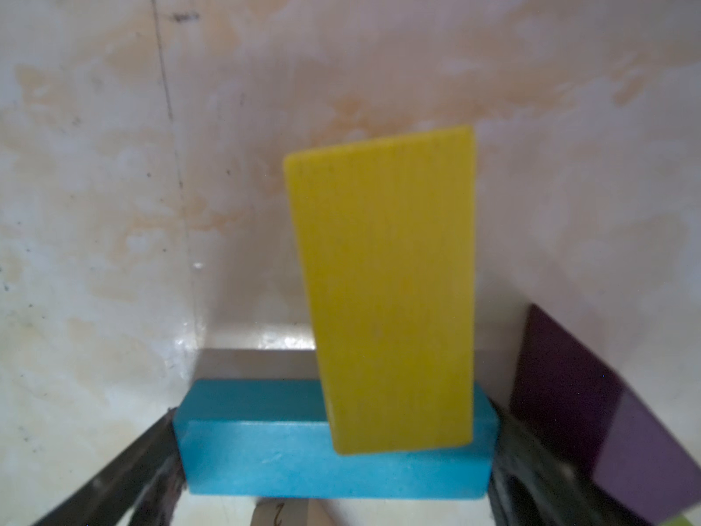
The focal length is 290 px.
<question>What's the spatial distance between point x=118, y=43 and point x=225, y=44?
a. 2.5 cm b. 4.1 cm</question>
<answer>a</answer>
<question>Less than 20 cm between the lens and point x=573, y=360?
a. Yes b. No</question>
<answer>a</answer>
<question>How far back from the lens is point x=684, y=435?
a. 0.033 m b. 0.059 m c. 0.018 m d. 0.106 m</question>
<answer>d</answer>
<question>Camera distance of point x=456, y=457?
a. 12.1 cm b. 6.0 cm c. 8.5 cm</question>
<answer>c</answer>
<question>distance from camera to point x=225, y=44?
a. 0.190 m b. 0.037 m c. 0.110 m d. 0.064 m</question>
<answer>d</answer>
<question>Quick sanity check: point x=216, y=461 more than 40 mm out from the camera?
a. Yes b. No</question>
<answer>a</answer>
